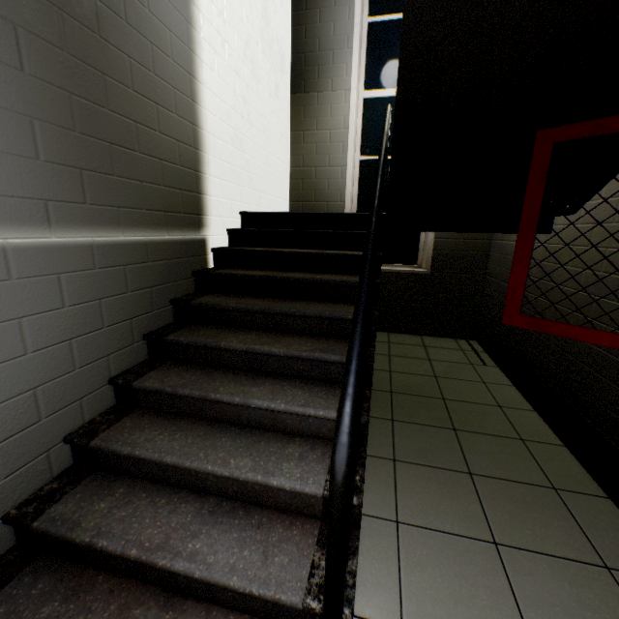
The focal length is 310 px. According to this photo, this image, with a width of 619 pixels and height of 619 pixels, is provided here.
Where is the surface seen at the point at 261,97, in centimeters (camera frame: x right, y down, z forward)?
(-55, -245, 358)

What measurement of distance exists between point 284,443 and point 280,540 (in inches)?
15.9

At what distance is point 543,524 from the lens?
5.73 ft

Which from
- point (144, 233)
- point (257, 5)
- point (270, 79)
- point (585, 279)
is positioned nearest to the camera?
point (144, 233)

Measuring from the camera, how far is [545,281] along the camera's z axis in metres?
2.88

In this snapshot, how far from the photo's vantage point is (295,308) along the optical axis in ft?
7.02

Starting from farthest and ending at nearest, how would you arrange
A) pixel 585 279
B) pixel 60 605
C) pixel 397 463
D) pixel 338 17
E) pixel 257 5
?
pixel 338 17, pixel 257 5, pixel 585 279, pixel 397 463, pixel 60 605

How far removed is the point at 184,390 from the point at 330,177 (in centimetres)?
399

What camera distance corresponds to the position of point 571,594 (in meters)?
1.41

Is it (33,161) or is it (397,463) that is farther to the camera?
(397,463)

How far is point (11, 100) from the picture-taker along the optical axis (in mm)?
1244

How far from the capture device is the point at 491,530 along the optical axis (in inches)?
67.1

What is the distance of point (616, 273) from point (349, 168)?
3.46 metres

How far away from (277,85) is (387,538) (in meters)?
4.83

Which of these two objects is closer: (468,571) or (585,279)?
(468,571)

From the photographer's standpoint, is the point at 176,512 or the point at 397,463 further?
the point at 397,463

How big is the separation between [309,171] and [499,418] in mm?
4034

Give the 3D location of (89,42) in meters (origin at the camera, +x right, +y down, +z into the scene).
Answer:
(-1.09, -1.33, 1.54)

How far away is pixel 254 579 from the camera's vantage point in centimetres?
111

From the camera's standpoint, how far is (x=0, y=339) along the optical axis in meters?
1.27

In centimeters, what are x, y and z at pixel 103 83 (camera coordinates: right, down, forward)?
(-109, -119, 163)

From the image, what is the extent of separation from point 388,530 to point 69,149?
99.9 inches

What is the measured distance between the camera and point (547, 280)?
112 inches
